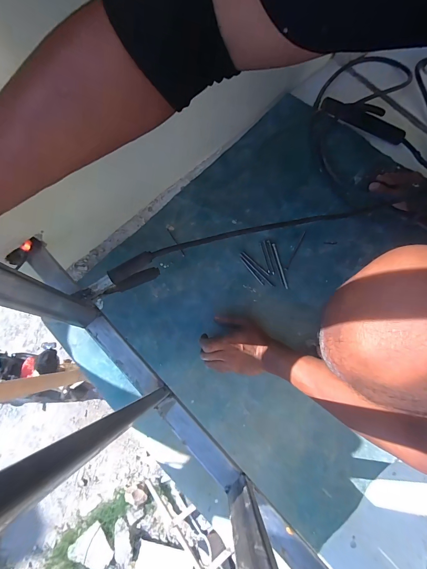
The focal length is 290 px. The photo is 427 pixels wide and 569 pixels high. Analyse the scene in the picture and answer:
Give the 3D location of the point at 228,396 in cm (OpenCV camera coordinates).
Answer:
(2.8, 20.7, 54.2)

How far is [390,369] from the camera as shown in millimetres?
188

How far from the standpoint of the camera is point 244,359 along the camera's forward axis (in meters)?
0.517

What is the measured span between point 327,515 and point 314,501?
28 millimetres

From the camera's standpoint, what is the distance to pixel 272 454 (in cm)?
52.7

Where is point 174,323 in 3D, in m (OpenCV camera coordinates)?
(-0.076, 0.076, 0.571)

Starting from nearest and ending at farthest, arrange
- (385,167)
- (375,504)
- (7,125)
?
(7,125), (375,504), (385,167)

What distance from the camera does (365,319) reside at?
0.197 metres

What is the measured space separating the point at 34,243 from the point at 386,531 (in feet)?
2.472

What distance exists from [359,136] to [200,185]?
1.296 ft

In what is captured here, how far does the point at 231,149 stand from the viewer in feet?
2.205

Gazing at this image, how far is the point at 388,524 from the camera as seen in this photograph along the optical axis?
1.632 ft

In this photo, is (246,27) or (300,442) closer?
(246,27)

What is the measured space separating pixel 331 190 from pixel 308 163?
8.4cm

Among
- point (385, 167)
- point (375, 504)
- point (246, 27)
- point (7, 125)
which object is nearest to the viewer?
point (246, 27)

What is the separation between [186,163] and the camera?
0.676m

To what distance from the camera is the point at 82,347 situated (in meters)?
0.554

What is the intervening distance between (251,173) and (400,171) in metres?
0.331

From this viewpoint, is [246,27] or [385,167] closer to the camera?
[246,27]

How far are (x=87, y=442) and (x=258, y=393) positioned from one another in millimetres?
450

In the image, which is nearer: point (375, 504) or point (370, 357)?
point (370, 357)

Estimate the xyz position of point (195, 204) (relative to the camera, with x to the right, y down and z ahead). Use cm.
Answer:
(-3.8, -17.3, 63.4)

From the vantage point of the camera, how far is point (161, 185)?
2.256 ft
